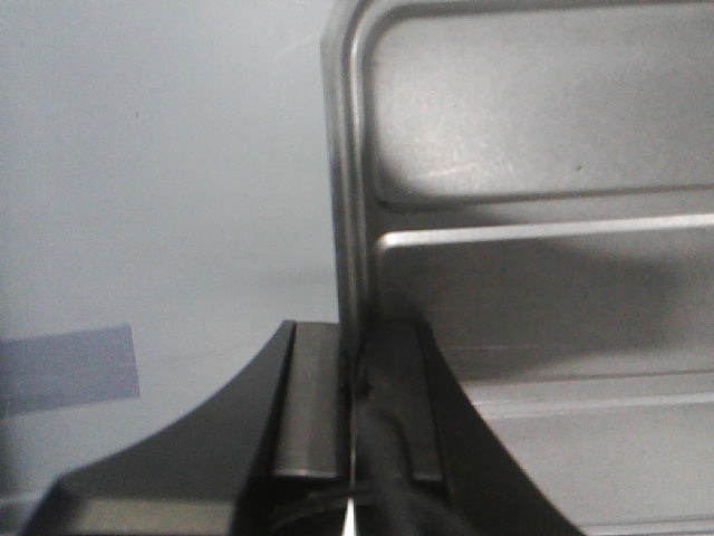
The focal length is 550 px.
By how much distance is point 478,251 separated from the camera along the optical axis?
0.12 metres

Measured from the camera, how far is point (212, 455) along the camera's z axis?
0.211 ft

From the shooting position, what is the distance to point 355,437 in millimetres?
86

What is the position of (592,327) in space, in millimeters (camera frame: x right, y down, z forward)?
(56, 19, 125)

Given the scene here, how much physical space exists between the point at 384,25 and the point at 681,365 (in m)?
0.10

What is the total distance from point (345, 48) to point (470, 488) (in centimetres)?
8.0

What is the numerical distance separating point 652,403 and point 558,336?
3.1 centimetres

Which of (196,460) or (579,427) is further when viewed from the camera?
(579,427)

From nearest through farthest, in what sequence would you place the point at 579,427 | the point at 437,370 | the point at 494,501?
the point at 494,501 < the point at 437,370 < the point at 579,427

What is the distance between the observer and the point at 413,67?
11.0cm

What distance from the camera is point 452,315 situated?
120 millimetres

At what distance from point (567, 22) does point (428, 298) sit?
0.06m

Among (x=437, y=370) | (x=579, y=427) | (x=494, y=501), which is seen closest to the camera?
(x=494, y=501)

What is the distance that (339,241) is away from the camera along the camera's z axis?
111 millimetres

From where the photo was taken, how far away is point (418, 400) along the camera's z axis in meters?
0.08

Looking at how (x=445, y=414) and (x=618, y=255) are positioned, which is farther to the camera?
(x=618, y=255)

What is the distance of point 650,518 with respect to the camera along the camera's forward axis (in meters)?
0.15

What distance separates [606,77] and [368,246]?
2.31 inches

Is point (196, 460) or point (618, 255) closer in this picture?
point (196, 460)

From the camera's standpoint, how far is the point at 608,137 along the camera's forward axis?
0.11 m

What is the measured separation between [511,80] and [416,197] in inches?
1.16

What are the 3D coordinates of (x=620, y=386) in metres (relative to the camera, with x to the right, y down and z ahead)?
(0.064, 0.033, 0.129)

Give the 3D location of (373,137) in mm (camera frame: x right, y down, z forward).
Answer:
(6, -21, 112)
